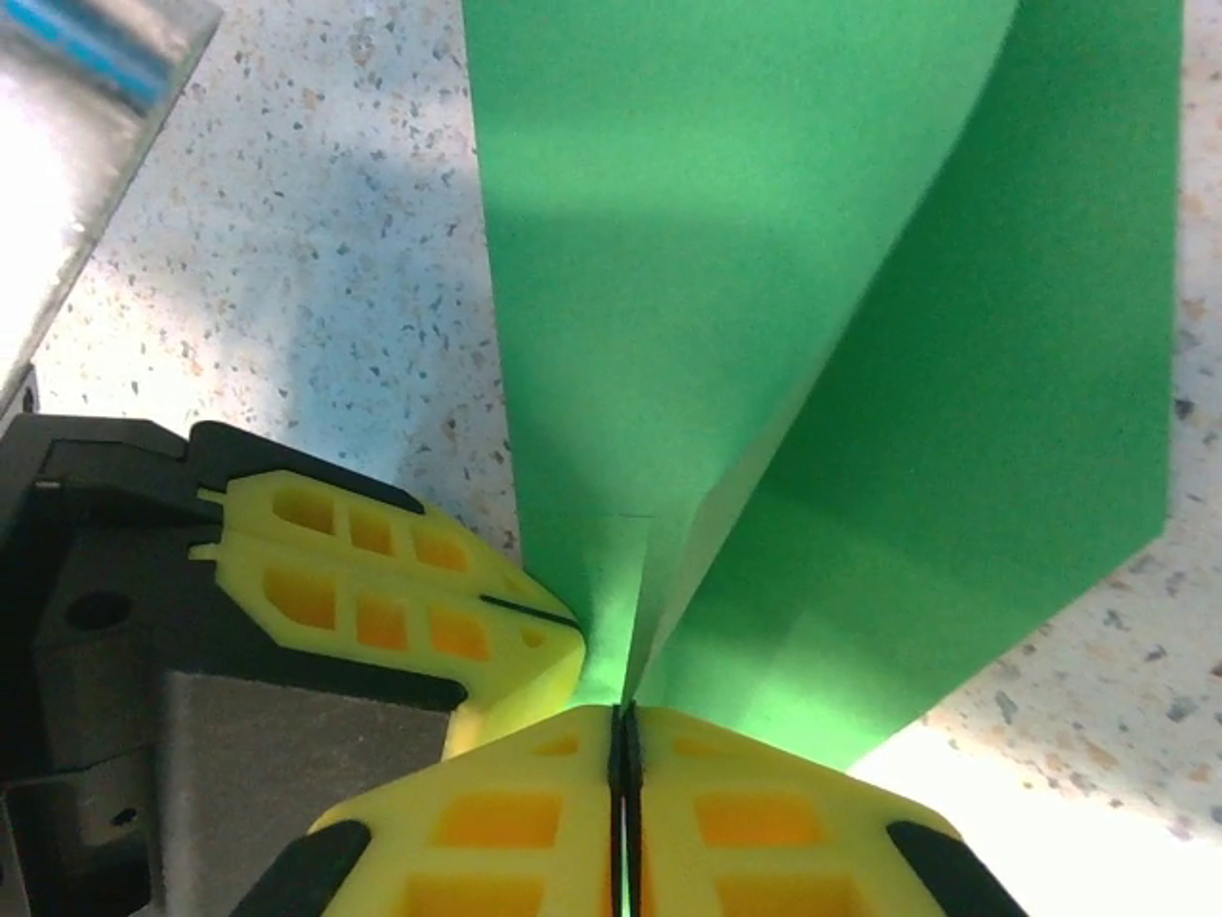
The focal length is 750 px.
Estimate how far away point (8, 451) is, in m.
0.093
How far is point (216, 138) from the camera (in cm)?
17.4
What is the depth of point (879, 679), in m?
0.109
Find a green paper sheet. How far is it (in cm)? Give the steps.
Position in the image: (707, 172)
Edge pixels: (506, 382), (1167, 382)
Size in pixels = 1167 − 506 = 661 px
Actual size ≈ 9.9 cm
Depth = focal length × actual size / size in pixels = 750 × 9.9 / 661 = 11.2 cm
